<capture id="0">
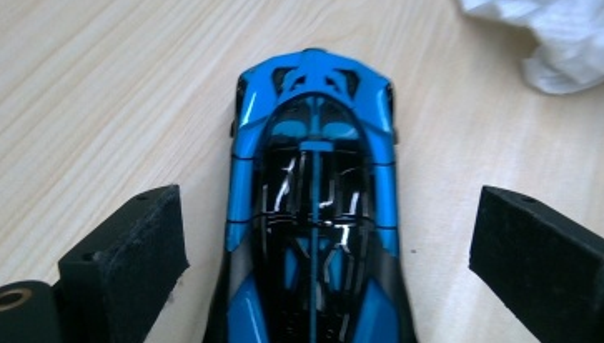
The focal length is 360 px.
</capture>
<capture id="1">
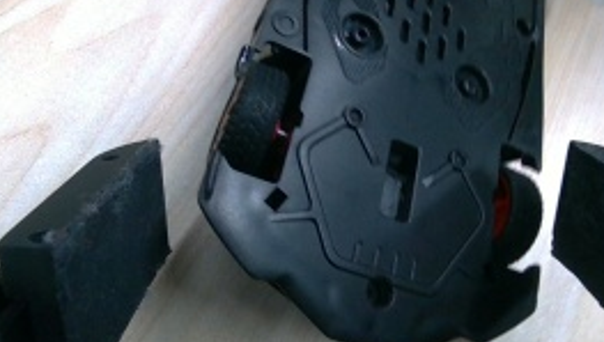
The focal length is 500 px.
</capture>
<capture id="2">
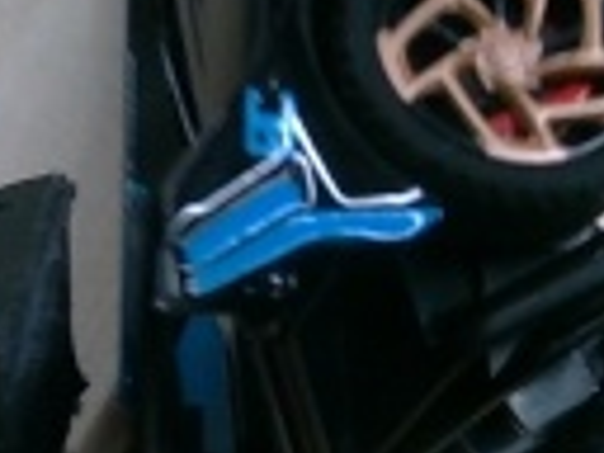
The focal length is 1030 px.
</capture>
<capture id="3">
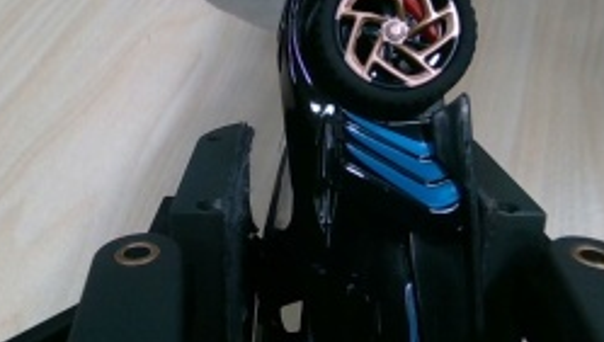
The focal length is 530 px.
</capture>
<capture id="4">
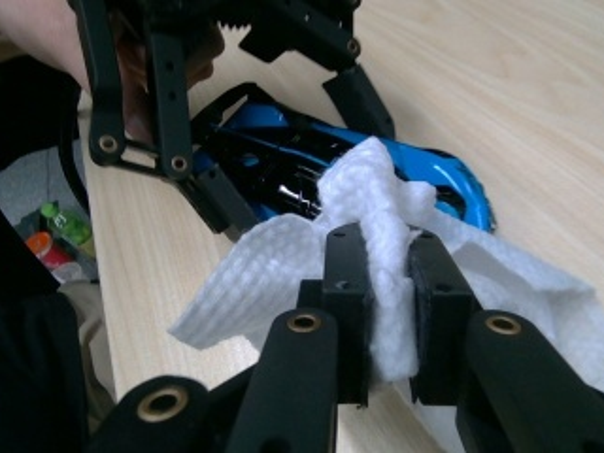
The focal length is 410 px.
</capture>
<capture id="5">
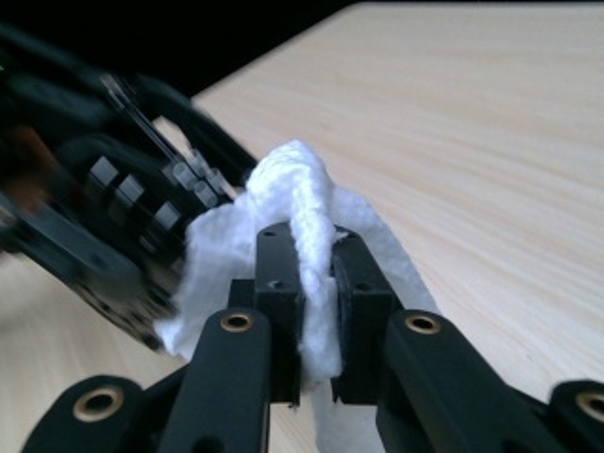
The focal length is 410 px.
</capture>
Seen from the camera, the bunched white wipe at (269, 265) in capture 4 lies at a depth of 96 mm.
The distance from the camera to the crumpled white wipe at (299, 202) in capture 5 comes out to 105 mm.
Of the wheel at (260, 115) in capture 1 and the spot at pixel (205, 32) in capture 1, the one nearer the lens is the wheel at (260, 115) in capture 1.
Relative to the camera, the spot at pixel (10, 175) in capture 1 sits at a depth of 111 mm.
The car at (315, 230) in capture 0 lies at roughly 119 mm from the camera.
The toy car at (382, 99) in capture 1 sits 82 mm from the camera.
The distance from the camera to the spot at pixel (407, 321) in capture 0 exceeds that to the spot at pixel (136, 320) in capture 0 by 40 mm.
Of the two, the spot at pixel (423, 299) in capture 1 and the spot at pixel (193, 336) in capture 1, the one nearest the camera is the spot at pixel (423, 299) in capture 1.
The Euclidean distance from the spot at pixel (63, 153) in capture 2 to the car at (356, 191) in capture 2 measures 65 mm.
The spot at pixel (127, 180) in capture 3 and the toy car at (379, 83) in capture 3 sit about 127 mm from each other.
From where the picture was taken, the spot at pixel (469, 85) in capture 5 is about 355 mm away.
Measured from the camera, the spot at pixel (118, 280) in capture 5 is 114 mm away.
